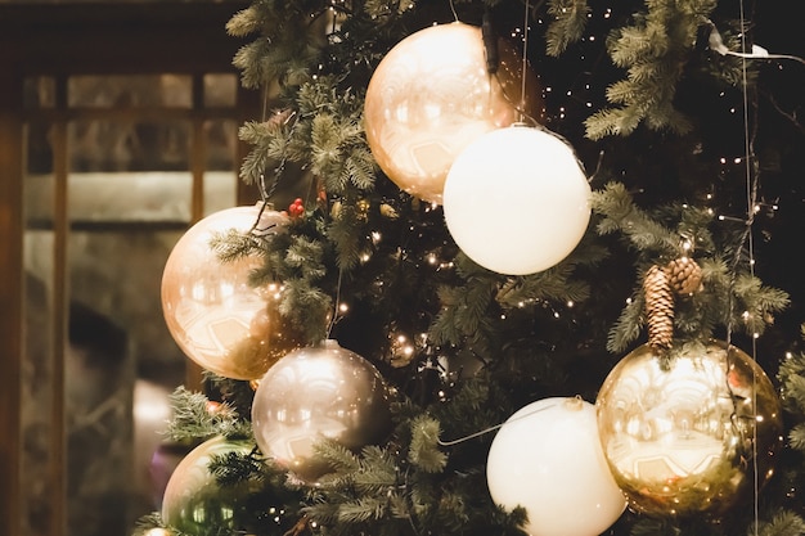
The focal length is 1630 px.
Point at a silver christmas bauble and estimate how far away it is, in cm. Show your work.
Location: (319, 406)
Endpoints: (256, 438), (381, 375)
Span in pixels = √((381 − 256)² + (438 − 375)²) = 140 px
Real span ≈ 16.9 cm
Depth = focal length × real span / span in pixels = 1630 × 16.9 / 140 = 196.8 cm
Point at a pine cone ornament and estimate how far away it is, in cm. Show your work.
Location: (659, 307)
Endpoints: (656, 265), (661, 347)
Span in pixels = √((661 − 656)² + (347 − 265)²) = 82 px
Real span ≈ 8.8 cm
Depth = focal length × real span / span in pixels = 1630 × 8.8 / 82 = 174.9 cm
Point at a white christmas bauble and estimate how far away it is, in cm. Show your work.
Location: (517, 201)
Endpoints: (516, 125), (517, 274)
Span in pixels = √((517 − 516)² + (274 − 125)²) = 149 px
Real span ≈ 16.1 cm
Depth = focal length × real span / span in pixels = 1630 × 16.1 / 149 = 176.1 cm
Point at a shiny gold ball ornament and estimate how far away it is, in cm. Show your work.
Location: (688, 428)
Endpoints: (598, 426), (781, 431)
Span in pixels = √((781 − 598)² + (431 − 426)²) = 183 px
Real span ≈ 19.1 cm
Depth = focal length × real span / span in pixels = 1630 × 19.1 / 183 = 170.1 cm
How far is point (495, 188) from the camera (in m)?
1.740
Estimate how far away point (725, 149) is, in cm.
193.2
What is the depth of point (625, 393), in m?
1.722
